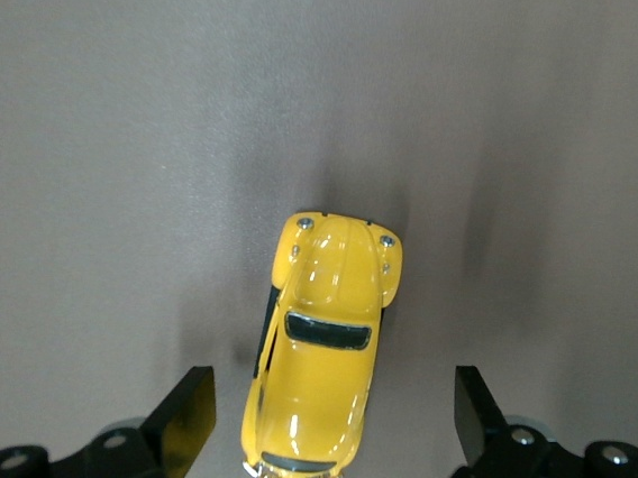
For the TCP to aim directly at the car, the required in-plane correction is 0.2 centimeters to the right and 4.6 centimeters up.
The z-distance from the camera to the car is 15.1 centimeters.
